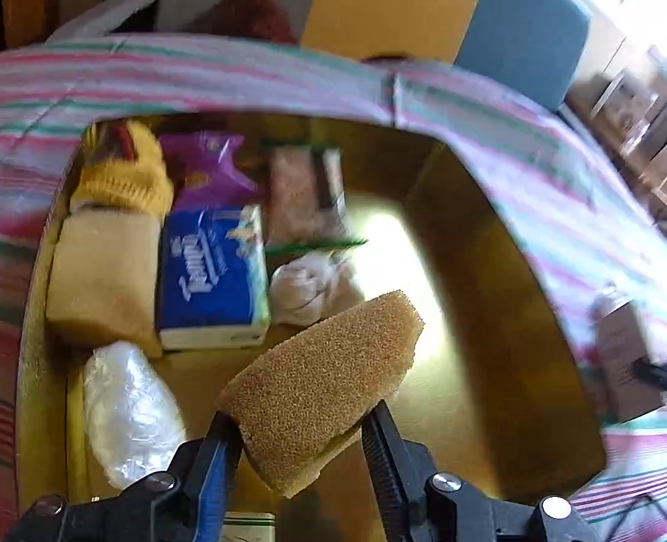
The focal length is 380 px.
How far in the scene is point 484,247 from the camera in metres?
0.264

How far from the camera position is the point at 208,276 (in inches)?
6.86

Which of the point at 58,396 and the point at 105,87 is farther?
the point at 105,87

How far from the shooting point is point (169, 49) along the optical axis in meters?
0.372

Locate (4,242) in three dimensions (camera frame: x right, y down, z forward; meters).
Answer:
(-0.219, -0.026, 0.184)

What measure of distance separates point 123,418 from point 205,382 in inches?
2.25

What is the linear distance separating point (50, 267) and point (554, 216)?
49.6cm

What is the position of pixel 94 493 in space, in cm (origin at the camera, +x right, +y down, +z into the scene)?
(-10.7, 9.9, 12.5)

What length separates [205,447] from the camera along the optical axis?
8.1 centimetres

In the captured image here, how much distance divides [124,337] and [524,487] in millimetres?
242

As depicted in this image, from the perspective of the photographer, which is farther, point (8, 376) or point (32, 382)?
point (8, 376)

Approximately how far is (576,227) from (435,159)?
10.49 inches

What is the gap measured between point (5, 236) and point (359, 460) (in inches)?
10.51

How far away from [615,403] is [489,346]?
16.7 centimetres

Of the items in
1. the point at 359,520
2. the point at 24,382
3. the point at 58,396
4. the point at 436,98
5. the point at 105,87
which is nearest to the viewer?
the point at 24,382

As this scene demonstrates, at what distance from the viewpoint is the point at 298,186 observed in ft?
0.757

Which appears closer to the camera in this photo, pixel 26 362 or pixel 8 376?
pixel 26 362

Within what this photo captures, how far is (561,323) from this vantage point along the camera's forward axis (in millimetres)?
202

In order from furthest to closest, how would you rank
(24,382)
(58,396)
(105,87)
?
(105,87) → (58,396) → (24,382)

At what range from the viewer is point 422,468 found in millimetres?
79

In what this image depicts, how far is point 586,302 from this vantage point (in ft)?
1.102

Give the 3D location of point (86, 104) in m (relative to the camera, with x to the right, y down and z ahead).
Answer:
(-0.233, -0.169, 0.287)

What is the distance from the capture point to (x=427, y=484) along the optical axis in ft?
0.234
